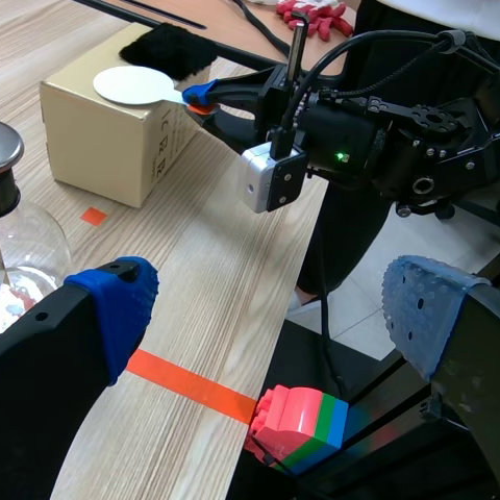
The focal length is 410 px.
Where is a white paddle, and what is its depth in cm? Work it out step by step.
Location: (133, 85)
Endpoints: (94, 85), (173, 85)
Size in pixels = 173 - 94 = 79 px
Physical size ≈ 7.0 cm
Distance from the camera = focal length · physical size / size in pixels = 410 · 7.0 / 79 = 36.3 cm
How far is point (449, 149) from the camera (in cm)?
29.0
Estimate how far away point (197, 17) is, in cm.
76.1
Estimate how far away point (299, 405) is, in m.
0.275
